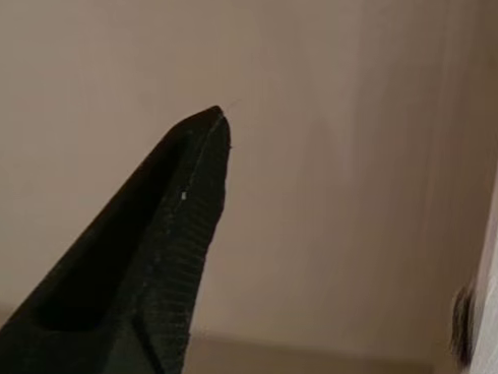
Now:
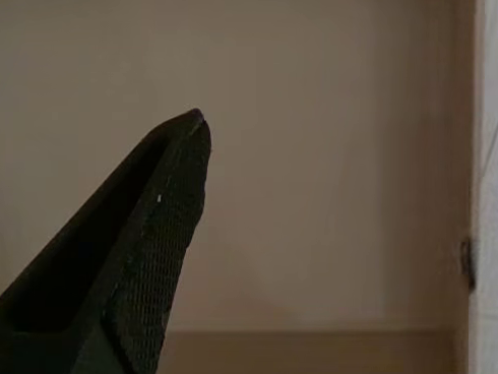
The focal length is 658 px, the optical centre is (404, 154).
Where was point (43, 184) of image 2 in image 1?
[142, 90]
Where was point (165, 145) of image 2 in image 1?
on the gripper
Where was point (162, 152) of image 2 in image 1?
on the gripper
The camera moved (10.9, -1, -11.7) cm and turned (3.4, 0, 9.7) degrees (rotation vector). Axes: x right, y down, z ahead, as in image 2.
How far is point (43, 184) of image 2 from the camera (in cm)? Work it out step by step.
Same point in image 1: (142, 90)
Lens distortion: small
Corrected for the turn = (142, 90) rotated by (-3.4, 0, -9.7) degrees = (139, 174)
Disparity in x = 139 - 43 = 96 px
Pixels from centre = 139 - 404 = -265 px
Depth = (focal length * move right - pixels from centre * move ahead) / disparity = (658 * 10.9 - (-265) * (-11.7)) / 96 = (7172.2 - 3100.5) / 96 = 4071.7 / 96 = 42.4 cm
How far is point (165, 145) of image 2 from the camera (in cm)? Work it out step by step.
Same point in image 1: it moves with the camera, so can't triangulate
Estimated depth ≈ 10.9 cm
